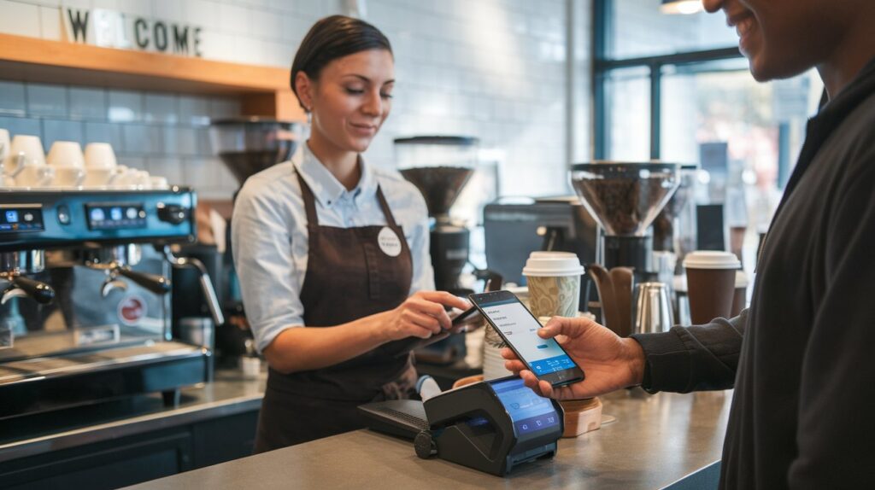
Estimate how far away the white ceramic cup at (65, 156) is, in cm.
234.6
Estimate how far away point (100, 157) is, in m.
2.432
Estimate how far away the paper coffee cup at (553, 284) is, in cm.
169.9
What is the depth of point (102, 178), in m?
2.324
